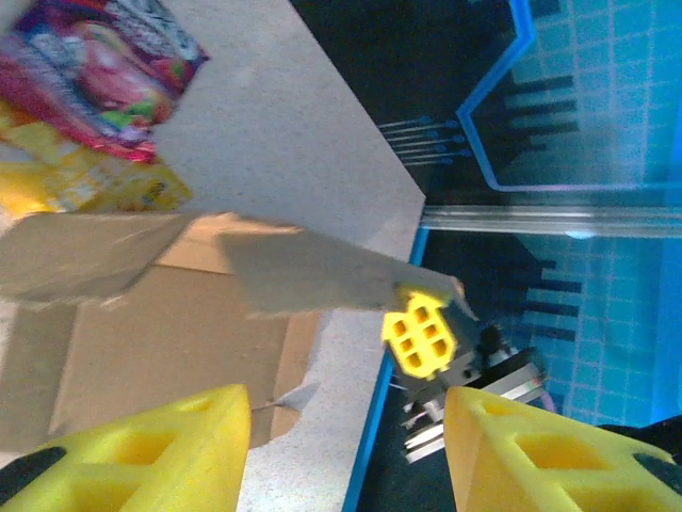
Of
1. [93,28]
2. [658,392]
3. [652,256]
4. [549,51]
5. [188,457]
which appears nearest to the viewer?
[188,457]

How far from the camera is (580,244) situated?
73.7 cm

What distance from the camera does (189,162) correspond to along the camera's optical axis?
16.41 inches

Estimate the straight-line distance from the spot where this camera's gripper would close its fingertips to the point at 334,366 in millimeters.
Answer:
570

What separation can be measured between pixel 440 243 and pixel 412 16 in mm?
494

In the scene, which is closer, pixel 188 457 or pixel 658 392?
pixel 188 457

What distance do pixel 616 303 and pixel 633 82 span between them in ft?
1.17

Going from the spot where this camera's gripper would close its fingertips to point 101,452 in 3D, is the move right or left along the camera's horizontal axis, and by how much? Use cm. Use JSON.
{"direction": "left", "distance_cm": 3.8}

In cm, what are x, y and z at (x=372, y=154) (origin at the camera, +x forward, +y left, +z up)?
(69.1, -5.2, 16.8)

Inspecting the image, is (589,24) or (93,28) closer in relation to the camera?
(93,28)

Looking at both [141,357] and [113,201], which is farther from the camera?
[141,357]

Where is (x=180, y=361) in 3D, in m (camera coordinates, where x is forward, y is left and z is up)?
(0.416, 0.162, -0.106)

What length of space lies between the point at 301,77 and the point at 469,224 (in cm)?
47.5

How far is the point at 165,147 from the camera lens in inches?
15.53

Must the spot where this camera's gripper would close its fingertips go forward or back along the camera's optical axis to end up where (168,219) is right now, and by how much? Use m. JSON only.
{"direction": "forward", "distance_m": 0.088}

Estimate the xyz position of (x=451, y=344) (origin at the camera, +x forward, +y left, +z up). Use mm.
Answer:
(256, -68, -55)

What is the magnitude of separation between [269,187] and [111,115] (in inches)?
8.35

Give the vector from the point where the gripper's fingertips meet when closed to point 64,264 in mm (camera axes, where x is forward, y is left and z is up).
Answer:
(96, 129, 30)

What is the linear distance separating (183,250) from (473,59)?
16.40 inches

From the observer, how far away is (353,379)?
2.278 ft

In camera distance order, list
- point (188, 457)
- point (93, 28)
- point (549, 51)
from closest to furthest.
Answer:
point (188, 457), point (93, 28), point (549, 51)

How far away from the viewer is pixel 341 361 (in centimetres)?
66.1

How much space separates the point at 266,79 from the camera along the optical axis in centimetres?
49.2

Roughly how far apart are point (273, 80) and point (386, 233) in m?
0.34

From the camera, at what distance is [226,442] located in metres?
0.08

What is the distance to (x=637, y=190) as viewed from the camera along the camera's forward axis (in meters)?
0.65

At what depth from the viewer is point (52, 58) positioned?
28.5cm
